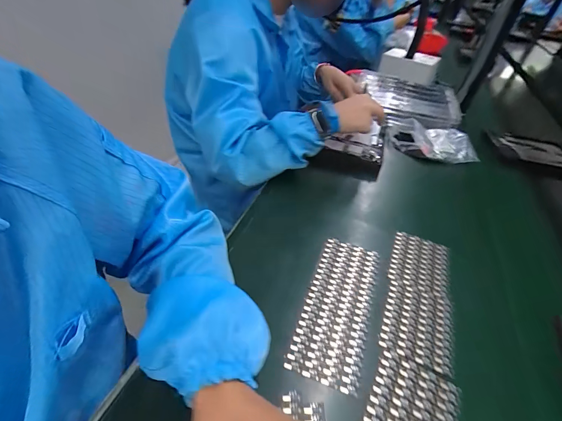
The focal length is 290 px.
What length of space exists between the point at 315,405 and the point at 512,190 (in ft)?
2.562

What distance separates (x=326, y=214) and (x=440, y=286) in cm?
21.6

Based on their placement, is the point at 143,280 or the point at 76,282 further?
the point at 143,280

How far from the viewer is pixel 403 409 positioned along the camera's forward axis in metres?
0.282

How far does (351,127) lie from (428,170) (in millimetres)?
363

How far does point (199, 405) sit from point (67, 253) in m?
0.141

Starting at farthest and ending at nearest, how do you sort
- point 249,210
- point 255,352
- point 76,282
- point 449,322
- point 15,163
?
point 249,210 > point 449,322 > point 255,352 > point 76,282 > point 15,163

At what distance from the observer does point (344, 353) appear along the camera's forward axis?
0.318 metres

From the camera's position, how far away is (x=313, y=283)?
38.4cm

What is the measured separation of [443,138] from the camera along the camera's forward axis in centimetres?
68.2

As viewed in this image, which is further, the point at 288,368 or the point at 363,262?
the point at 363,262

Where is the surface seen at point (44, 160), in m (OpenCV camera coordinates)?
(-0.155, -0.033, 0.190)

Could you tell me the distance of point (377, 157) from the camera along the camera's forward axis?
1.940ft

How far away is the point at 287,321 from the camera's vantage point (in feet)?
1.120

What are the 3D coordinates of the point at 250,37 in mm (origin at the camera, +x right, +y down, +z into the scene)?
(-53, -308, 512)

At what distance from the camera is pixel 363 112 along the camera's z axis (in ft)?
1.713

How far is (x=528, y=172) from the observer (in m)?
0.724

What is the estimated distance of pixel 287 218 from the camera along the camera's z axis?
19.55 inches

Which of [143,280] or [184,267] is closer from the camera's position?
[184,267]

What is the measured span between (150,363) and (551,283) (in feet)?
2.702

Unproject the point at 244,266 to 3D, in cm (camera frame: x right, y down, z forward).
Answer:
(-4.8, 7.4, 38.1)

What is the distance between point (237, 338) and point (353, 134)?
1.797ft

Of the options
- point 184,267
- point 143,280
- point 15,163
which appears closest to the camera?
point 15,163
